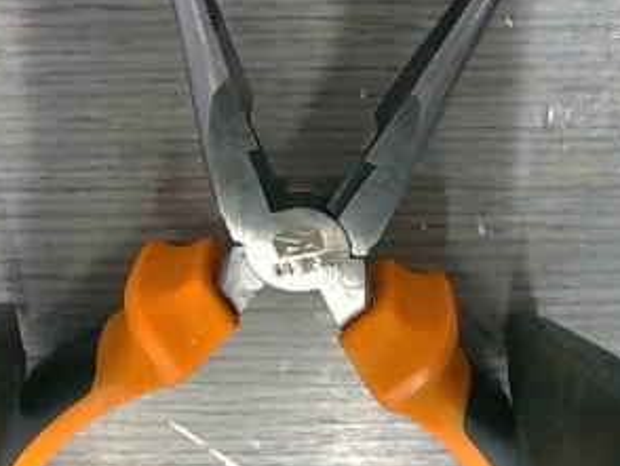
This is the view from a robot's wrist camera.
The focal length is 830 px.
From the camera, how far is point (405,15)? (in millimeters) Point (405,15) sits about 120mm away.
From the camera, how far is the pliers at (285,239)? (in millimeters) The pliers at (285,239) sits about 119mm away.
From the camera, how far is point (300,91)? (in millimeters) Point (300,91) sits about 127mm away.
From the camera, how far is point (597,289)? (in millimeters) Point (597,289) sits about 147mm away.
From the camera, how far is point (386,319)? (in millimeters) Point (386,319) sits about 130mm away.
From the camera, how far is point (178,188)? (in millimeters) Point (178,188) sits about 136mm away.
